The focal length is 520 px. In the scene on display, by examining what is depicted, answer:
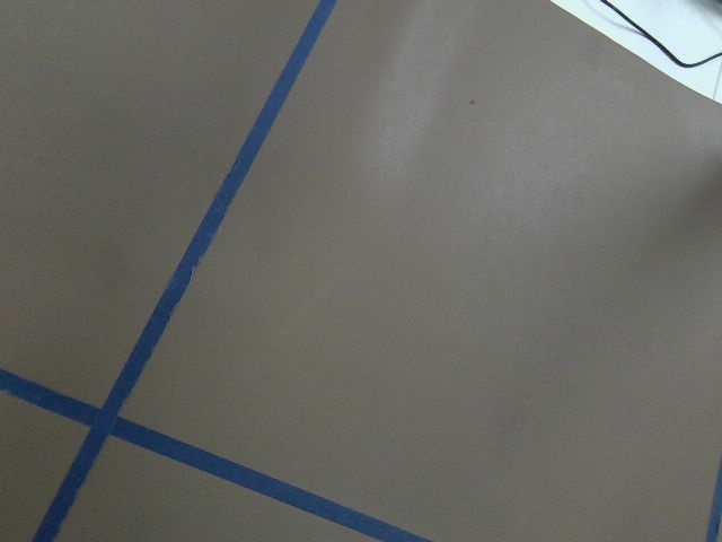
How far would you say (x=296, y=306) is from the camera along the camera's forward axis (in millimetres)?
312

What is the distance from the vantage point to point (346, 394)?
12.25 inches

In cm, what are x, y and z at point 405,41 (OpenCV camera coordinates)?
(3.1, -16.2, 36.5)

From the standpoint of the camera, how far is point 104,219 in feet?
0.957

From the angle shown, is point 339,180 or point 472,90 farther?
point 472,90

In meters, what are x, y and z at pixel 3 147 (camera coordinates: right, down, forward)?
(-0.194, -0.069, 0.284)

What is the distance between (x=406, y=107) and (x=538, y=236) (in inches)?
5.02

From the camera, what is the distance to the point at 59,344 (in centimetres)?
27.5

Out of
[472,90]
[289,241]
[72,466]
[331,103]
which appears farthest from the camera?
[472,90]

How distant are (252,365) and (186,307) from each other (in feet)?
0.161

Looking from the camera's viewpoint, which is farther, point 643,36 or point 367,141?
point 643,36

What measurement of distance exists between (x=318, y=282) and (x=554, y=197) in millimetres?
184

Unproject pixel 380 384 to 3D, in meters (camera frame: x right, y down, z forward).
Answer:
(0.012, 0.067, 0.318)

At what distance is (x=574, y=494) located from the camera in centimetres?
34.0

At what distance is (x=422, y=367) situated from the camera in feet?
1.073

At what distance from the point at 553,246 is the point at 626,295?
0.220 feet

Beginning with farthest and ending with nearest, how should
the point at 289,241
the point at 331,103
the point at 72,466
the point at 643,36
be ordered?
the point at 643,36 → the point at 331,103 → the point at 289,241 → the point at 72,466

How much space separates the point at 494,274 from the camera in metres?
0.352

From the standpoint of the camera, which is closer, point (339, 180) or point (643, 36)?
point (339, 180)

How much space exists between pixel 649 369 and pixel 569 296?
8.1 cm

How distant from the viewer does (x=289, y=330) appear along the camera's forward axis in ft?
1.013

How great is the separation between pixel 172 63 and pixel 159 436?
0.217 meters

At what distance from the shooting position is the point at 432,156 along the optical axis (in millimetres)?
355
